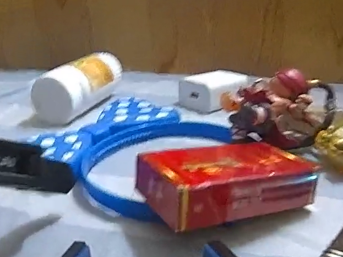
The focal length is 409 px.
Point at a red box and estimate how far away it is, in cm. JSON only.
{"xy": [224, 185], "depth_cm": 17.0}
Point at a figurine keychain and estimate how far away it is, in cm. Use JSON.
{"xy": [285, 108], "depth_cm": 25.9}
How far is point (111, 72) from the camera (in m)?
0.418
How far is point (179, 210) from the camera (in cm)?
16.1
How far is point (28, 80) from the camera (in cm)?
56.4
